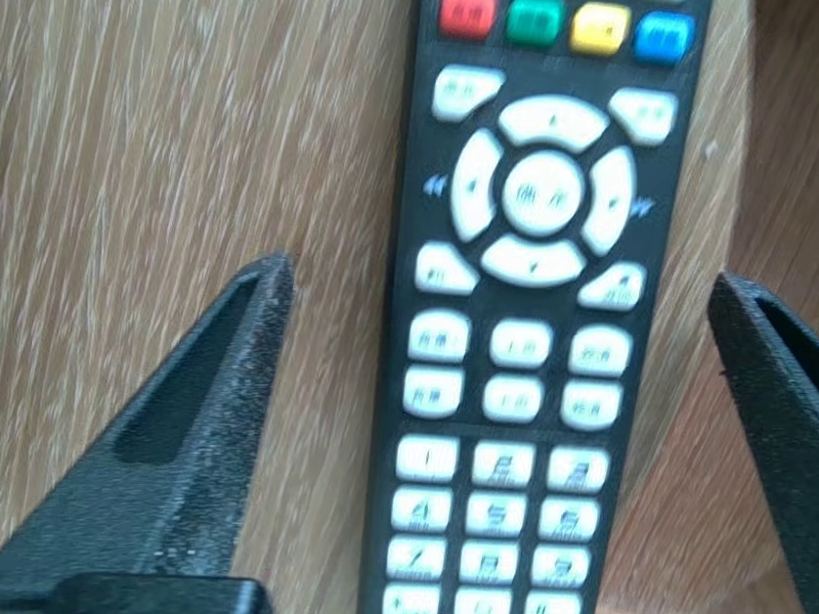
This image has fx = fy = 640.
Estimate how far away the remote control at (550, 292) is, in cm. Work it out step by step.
Real size ≈ 5.0 cm
Endpoints: (391, 276), (653, 303)
Apparent size = √((653 - 391)² + (303 - 276)²) = 263 px
Distance from the camera = focal length × real size / apparent size = 640 × 5.0 / 263 = 12.2 cm
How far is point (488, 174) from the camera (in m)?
0.113
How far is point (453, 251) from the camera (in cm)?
11.7
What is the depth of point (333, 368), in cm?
14.0
